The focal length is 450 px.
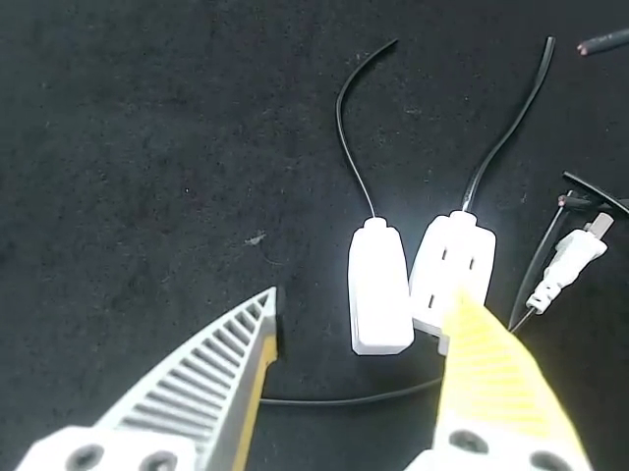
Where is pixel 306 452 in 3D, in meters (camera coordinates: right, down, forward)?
(0.001, 0.085, 0.172)

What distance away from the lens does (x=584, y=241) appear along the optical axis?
0.612ft

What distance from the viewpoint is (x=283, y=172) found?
21.1 cm

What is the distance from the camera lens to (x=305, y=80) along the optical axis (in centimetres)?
22.9

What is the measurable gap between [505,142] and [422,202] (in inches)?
2.18

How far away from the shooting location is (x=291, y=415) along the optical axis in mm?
176

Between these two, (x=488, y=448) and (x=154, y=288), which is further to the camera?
(x=154, y=288)

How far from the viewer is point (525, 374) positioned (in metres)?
0.093

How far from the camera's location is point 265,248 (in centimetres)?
19.8

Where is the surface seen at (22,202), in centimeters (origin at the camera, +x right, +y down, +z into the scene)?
(-12.7, -1.2, 20.1)

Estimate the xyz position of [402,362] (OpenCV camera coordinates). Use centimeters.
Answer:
(4.0, 5.4, 18.4)

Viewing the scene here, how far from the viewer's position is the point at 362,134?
0.219 meters

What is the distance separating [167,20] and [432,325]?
0.203m

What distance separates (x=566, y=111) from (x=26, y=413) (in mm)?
281

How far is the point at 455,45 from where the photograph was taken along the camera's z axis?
241 mm

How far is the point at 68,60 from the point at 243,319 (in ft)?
0.616

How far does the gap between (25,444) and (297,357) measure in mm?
108

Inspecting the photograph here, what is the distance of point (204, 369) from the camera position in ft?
0.313

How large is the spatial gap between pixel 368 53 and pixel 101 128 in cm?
14.0

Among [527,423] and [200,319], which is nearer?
[527,423]

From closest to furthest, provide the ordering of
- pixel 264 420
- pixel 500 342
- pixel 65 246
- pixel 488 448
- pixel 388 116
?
pixel 488 448 → pixel 500 342 → pixel 264 420 → pixel 65 246 → pixel 388 116

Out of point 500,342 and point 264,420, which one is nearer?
point 500,342

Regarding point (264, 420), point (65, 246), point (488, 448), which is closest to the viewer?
point (488, 448)
